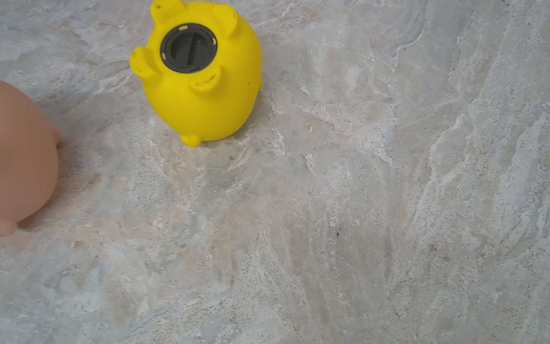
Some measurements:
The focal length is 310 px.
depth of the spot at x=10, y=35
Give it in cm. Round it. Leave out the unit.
43
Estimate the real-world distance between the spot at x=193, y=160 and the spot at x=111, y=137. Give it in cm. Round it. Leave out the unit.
9
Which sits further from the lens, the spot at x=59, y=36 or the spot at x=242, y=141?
spot at x=59, y=36
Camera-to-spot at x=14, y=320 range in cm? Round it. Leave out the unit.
26
